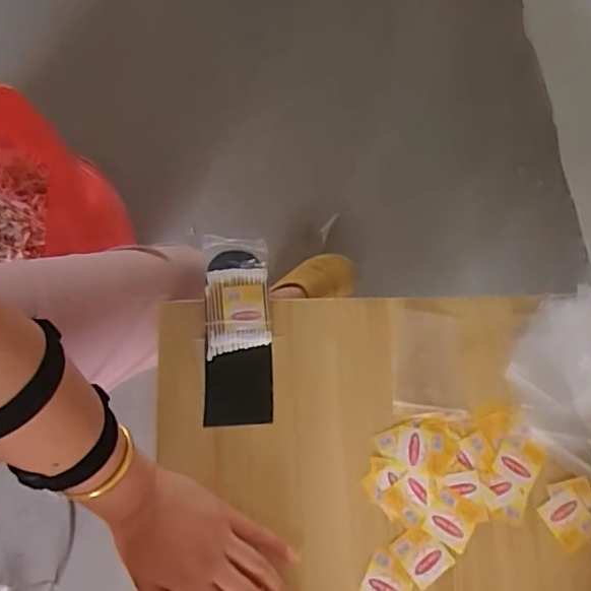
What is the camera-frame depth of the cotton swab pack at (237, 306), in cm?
56.7
